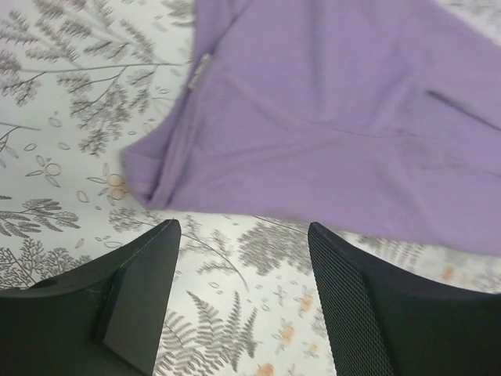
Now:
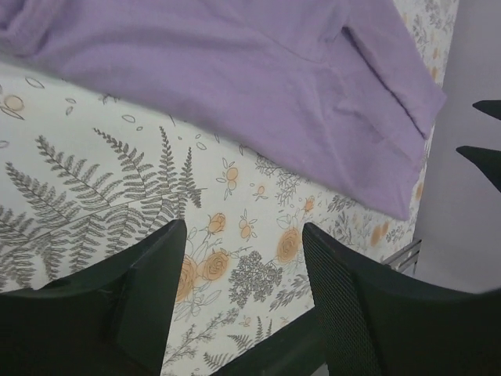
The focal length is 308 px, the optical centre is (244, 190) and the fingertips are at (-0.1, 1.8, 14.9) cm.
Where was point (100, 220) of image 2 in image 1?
[172, 357]
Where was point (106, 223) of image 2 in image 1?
[176, 360]
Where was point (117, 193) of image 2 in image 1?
[190, 338]
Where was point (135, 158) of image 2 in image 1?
[211, 314]
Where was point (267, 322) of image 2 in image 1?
out of view
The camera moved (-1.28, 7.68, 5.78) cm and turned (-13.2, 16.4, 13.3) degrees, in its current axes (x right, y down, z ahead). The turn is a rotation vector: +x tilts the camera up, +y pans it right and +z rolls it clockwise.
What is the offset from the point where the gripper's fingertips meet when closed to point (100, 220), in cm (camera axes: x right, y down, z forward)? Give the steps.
Same point in image 1: (172, 357)
Lens distortion: small
Corrected for the turn = (172, 357) rotated by (13.2, -16.4, -13.3) degrees = (117, 306)
Disparity in y = 306 - 220 = 86 px
Pixels from centre = 306 - 190 = 116 px
Depth = (focal length × move down - pixels from centre × move ahead) / disparity = (308 × 7.68 - 116 × 5.78) / 86 = (2365.44 - 670.48) / 86 = 1694.96 / 86 = 19.7 cm
Right of the camera = (x - centre x) × depth / focal length = (100 - 244) × 19.7 / 308 = -9.2 cm
Down from the camera = (y - centre y) × depth / focal length = (220 - 190) × 19.7 / 308 = 1.9 cm
From the fingertips = (right, down, depth) - fingertips = (-9.2, 1.9, 19.7) - (-0.1, 1.8, 14.9) = (-9.1, 0.1, 4.8) cm
Would closing now pinch that exact spot? no
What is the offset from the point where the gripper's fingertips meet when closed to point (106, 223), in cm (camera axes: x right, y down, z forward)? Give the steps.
Same point in image 1: (176, 360)
Lens distortion: small
Corrected for the turn = (176, 360) rotated by (13.2, -16.4, -13.3) degrees = (122, 308)
Disparity in y = 308 - 223 = 85 px
Pixels from centre = 308 - 190 = 118 px
Depth = (focal length × move down - pixels from centre × move ahead) / disparity = (308 × 7.68 - 118 × 5.78) / 85 = (2365.44 - 682.04) / 85 = 1683.4 / 85 = 19.8 cm
Right of the camera = (x - centre x) × depth / focal length = (106 - 244) × 19.8 / 308 = -8.9 cm
Down from the camera = (y - centre y) × depth / focal length = (223 - 190) × 19.8 / 308 = 2.1 cm
From the fingertips = (right, down, depth) - fingertips = (-8.9, 2.1, 19.8) - (-0.1, 1.8, 14.9) = (-8.8, 0.3, 4.9) cm
Would closing now pinch that exact spot? no
